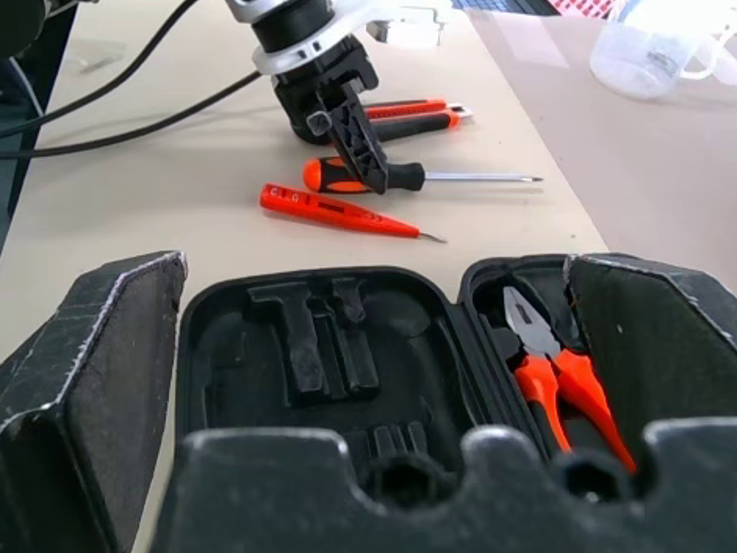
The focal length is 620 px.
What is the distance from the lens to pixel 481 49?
624mm

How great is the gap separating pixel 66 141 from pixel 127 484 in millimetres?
392

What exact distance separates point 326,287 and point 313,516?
0.29 m

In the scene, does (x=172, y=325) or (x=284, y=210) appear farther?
(x=284, y=210)

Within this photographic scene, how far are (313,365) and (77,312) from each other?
0.764ft

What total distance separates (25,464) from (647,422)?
0.234 ft

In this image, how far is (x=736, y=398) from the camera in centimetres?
6.4

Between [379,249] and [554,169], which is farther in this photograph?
[554,169]

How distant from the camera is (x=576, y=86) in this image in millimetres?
609

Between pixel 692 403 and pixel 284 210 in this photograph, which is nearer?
pixel 692 403

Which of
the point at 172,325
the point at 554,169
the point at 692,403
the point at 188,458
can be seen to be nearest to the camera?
the point at 188,458

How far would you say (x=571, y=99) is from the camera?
588 millimetres

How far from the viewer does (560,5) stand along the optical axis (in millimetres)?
1040

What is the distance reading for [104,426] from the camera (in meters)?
0.06

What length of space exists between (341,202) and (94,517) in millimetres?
344

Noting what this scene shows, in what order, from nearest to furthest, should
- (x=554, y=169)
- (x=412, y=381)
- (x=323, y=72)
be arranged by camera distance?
1. (x=412, y=381)
2. (x=323, y=72)
3. (x=554, y=169)

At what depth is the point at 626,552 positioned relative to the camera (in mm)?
43

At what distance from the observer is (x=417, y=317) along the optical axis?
1.093 ft

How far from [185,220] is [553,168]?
0.29 m

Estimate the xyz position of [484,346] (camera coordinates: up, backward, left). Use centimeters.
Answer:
(-3.5, -31.4, -5.8)

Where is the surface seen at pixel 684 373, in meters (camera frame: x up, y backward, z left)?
(-0.011, -0.073, -0.036)

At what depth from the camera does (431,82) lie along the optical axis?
55.7 cm

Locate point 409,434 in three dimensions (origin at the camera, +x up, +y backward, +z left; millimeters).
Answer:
(-71, -283, -18)
